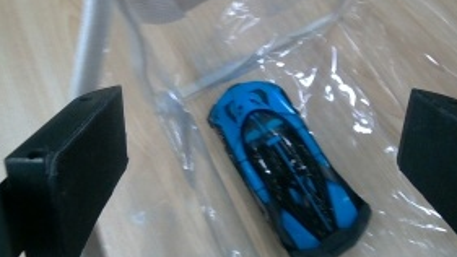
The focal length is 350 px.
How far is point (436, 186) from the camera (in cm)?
8.5
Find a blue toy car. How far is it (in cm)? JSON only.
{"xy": [285, 168], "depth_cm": 26.9}
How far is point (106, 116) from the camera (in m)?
0.085
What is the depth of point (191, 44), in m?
0.344
